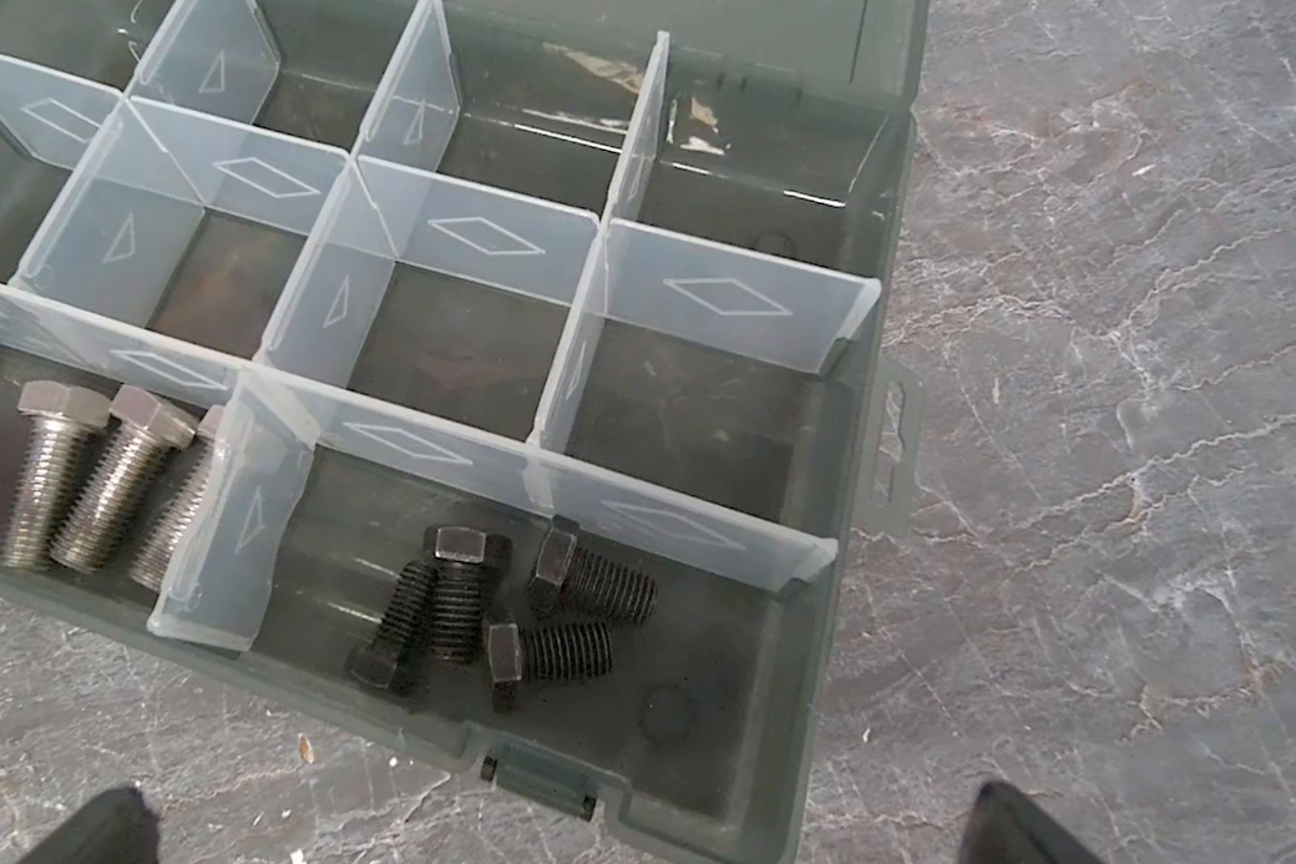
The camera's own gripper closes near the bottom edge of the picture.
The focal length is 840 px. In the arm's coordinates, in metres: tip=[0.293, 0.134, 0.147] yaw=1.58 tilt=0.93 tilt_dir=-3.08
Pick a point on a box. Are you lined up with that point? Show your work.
Box: at (718, 754)
Going straight down, the gripper lands at: (585, 829)
Offset right in the image ≈ 0.035 m
Offset up in the image ≈ 0.016 m
Image right, in the arm's axes = (cos(yaw), sin(yaw)) = (cos(1.58), sin(1.58)) = (-0.009, 1.000)
Image up, in the arm's axes = (-sin(yaw), cos(yaw)) = (-1.000, -0.009)
Move = offset right · image right + offset up · image up = 0.035 · (-0.009, 1.000) + 0.016 · (-1.000, -0.009) = (-0.016, 0.035) m
Goal = tip + move = (0.293, 0.134) + (-0.016, 0.035) = (0.277, 0.169) m
Distance to move = √((-0.016)² + 0.035²) = 0.038 m
Lined up (within 0.02 m)? 0.038 ≥ 0.02, so no
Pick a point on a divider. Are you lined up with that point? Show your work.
Divider: at (232, 546)
Going straight down, the gripper lands at: (585, 829)
Offset right in the image ≈ -0.086 m
Offset up in the image ≈ 0.061 m
Image right, in the arm's axes = (cos(yaw), sin(yaw)) = (cos(1.58), sin(1.58)) = (-0.009, 1.000)
Image up, in the arm's axes = (-sin(yaw), cos(yaw)) = (-1.000, -0.009)
Move = offset right · image right + offset up · image up = -0.086 · (-0.009, 1.000) + 0.061 · (-1.000, -0.009) = (-0.060, -0.087) m
Goal = tip + move = (0.293, 0.134) + (-0.060, -0.087) = (0.233, 0.047) m
Distance to move = √((-0.060)² + (-0.087)²) = 0.106 m
Lined up (within 0.02 m)? 0.106 ≥ 0.02, so no
